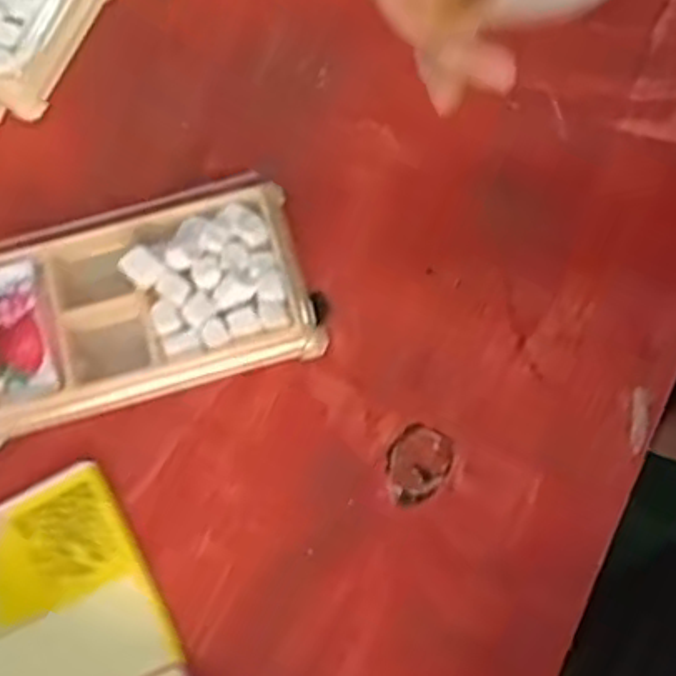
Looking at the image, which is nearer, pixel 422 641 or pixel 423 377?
pixel 422 641

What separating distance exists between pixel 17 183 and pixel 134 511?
160 millimetres

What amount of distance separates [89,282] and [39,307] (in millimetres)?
22

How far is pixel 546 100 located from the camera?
0.418 metres

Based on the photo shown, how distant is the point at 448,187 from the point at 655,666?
0.795 ft

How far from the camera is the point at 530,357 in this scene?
1.217 ft

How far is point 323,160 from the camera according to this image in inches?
16.43

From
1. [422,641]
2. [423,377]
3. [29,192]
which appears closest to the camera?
[422,641]

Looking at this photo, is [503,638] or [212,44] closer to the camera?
[503,638]

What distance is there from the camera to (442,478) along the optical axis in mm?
355

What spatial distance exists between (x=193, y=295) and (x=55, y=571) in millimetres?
118

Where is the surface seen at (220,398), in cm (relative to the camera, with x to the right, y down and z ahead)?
(-4.6, 2.4, 37.2)

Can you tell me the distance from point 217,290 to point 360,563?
123 mm

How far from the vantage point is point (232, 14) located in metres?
0.452

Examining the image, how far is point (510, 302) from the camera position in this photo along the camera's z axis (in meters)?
0.381

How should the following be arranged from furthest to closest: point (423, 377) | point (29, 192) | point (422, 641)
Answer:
1. point (29, 192)
2. point (423, 377)
3. point (422, 641)

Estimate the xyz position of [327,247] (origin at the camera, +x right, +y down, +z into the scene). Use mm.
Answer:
(-4, -37, 397)

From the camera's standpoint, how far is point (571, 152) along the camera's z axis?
40.7 centimetres

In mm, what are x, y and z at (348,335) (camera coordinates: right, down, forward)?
(5, 0, 381)

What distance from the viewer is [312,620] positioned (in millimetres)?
336

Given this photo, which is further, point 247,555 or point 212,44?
point 212,44

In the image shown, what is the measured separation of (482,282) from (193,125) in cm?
14.6

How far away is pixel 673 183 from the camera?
395 mm
